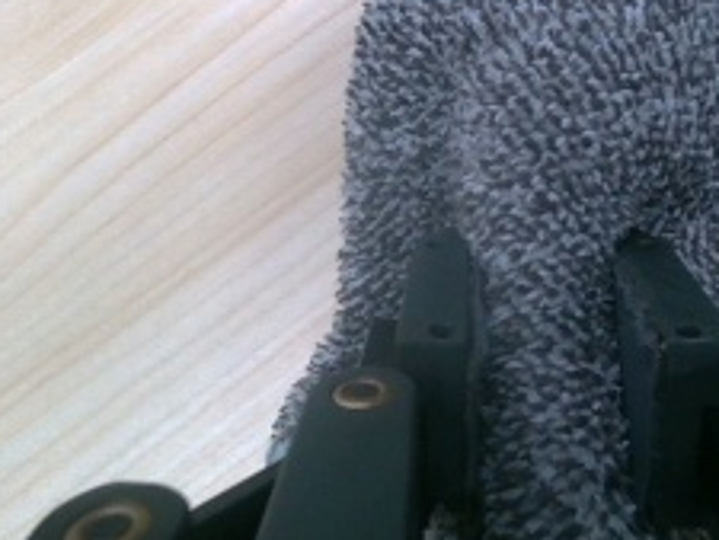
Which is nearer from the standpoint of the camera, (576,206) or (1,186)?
(576,206)

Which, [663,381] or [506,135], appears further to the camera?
[506,135]

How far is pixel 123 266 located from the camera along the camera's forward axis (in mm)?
184

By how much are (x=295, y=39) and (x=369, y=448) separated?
5.92 inches

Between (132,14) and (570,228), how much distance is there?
0.528ft

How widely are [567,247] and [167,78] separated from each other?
140 millimetres

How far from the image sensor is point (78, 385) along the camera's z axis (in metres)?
0.18

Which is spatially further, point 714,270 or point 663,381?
point 714,270

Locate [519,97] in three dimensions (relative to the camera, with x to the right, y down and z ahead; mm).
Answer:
(23, -25, 96)

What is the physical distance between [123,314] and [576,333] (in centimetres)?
12.4

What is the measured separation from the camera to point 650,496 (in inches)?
2.98

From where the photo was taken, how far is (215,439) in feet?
0.54

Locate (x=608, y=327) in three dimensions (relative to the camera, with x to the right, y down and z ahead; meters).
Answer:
(0.033, 0.008, 0.090)

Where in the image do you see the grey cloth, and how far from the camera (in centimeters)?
(685,81), 9.0 centimeters

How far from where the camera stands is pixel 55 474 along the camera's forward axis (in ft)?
0.57

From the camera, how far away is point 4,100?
207 millimetres

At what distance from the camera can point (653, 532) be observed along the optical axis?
0.08 metres

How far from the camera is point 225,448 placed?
16.5 cm
